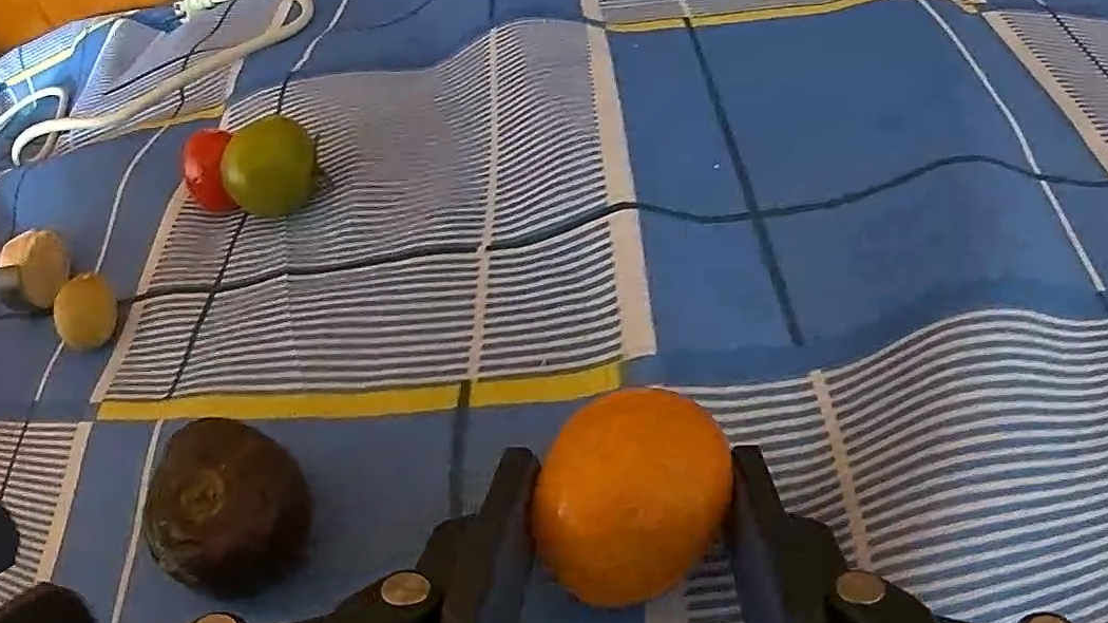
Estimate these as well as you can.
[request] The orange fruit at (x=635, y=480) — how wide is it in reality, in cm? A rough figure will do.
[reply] About 3 centimetres.
